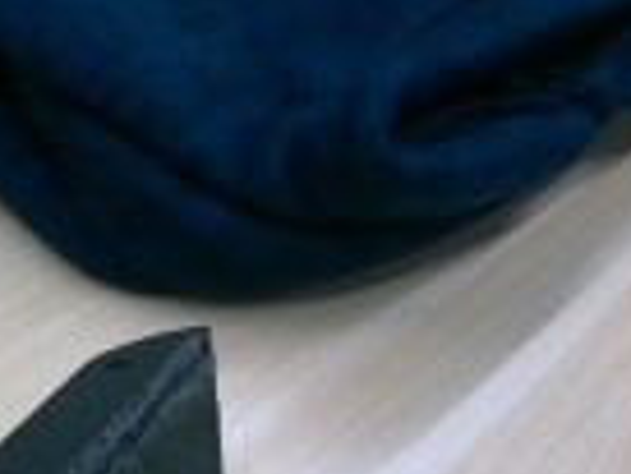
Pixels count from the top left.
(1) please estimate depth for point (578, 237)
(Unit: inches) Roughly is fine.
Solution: 9 inches.
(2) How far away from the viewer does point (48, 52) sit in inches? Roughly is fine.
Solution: 8 inches.
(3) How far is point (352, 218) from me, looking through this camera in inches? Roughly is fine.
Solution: 8 inches.
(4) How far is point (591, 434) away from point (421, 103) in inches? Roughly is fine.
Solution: 3 inches.
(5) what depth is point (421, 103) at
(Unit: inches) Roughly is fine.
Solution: 8 inches.
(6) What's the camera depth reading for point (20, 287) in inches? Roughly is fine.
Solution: 9 inches.
